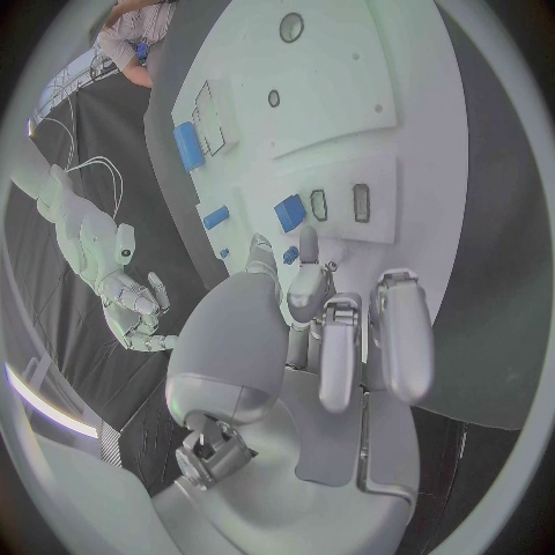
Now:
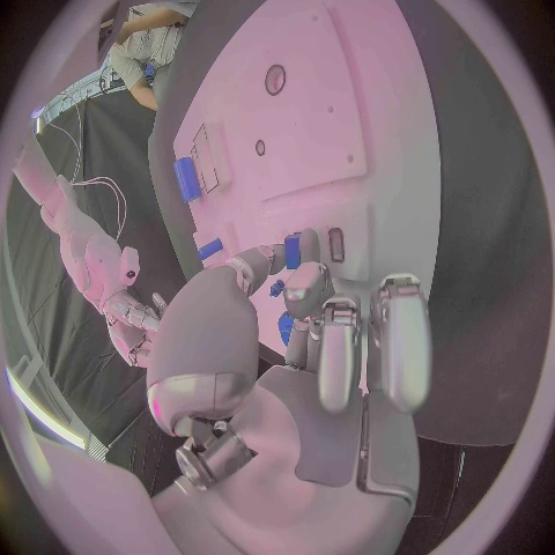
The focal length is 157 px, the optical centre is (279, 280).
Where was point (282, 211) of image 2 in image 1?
[298, 167]
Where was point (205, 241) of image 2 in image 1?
[209, 210]
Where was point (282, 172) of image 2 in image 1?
[299, 124]
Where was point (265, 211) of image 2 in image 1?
[278, 169]
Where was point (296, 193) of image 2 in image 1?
[315, 147]
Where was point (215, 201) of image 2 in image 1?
[220, 165]
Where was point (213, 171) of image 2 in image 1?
[218, 131]
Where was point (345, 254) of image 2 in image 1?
[370, 214]
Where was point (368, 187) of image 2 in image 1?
[396, 142]
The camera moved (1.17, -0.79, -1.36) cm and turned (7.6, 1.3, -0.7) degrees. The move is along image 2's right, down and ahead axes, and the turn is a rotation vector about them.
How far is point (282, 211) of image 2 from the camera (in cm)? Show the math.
Match in image 1: (298, 167)
Lens distortion: too large to triangulate
Depth ≈ 14.9 cm
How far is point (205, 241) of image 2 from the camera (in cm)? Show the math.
Match in image 1: (209, 210)
Lens distortion: too large to triangulate
Depth ≈ 27.6 cm
